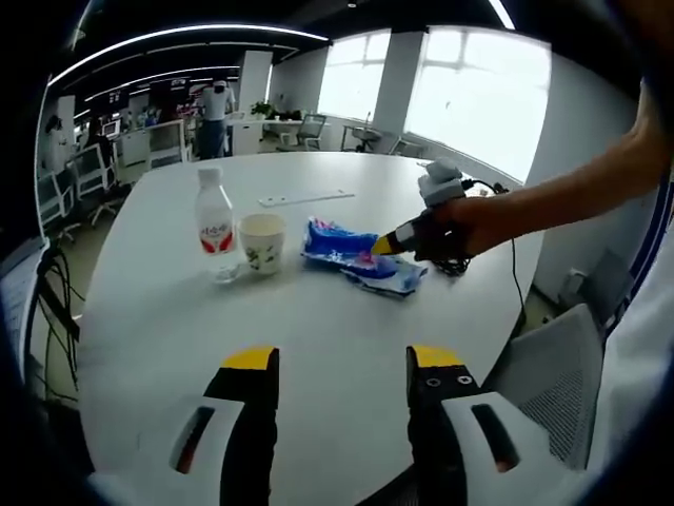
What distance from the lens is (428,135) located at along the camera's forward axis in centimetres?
247.8

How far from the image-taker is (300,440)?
0.513 feet

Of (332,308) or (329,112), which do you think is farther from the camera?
(329,112)

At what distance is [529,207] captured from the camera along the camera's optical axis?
205 mm

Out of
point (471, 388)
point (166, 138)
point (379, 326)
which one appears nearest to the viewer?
point (471, 388)

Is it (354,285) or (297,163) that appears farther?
(297,163)

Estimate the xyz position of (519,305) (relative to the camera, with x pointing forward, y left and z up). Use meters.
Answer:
(0.371, -0.394, -0.119)

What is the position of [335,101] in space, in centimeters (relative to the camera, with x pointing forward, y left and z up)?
(365.5, 15.1, 293.3)

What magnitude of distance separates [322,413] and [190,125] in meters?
3.615

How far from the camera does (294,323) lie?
27.5 cm

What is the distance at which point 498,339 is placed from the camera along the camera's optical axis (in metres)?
0.291

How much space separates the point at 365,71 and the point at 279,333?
4.186 metres

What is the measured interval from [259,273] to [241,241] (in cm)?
5.9

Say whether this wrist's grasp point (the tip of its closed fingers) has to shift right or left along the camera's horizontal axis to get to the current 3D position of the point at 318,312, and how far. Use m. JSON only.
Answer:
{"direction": "left", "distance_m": 0.031}

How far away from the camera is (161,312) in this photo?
0.751 ft

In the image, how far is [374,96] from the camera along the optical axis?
296.6 centimetres

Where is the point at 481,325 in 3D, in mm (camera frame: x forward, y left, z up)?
(316, -239, -127)

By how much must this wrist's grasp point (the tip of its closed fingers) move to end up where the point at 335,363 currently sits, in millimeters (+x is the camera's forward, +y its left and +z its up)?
(115, 7, -80)

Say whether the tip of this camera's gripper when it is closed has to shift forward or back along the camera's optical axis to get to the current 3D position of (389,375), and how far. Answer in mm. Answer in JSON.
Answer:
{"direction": "forward", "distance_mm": 109}

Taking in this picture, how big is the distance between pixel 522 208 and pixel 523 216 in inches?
0.43

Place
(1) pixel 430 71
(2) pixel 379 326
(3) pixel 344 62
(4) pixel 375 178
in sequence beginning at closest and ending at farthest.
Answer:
(2) pixel 379 326
(4) pixel 375 178
(1) pixel 430 71
(3) pixel 344 62

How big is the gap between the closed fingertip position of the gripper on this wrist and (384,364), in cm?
16.0

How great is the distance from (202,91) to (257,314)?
9.390 ft

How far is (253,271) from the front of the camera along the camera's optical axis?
33.6 centimetres

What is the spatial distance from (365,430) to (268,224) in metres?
0.313

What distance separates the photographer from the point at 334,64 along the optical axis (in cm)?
335.6

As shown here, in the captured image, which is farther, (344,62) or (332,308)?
(344,62)
